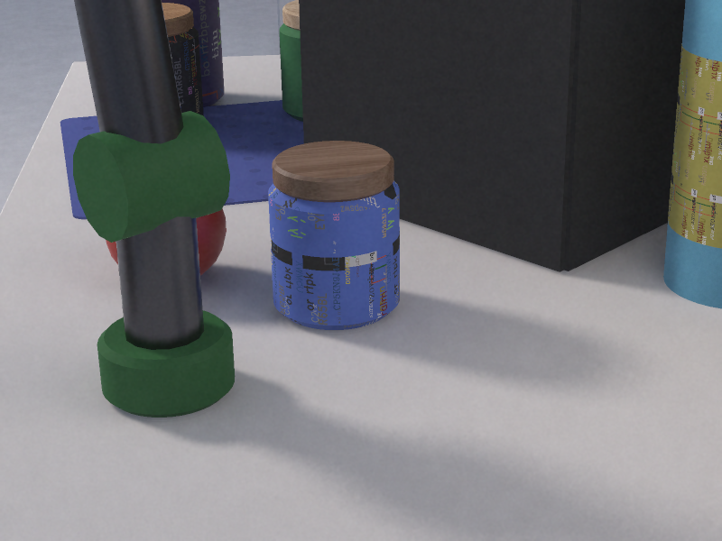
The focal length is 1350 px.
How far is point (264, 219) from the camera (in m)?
0.990
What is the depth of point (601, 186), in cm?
89.0
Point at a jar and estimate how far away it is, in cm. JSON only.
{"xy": [335, 234], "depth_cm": 78.7}
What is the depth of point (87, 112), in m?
1.248
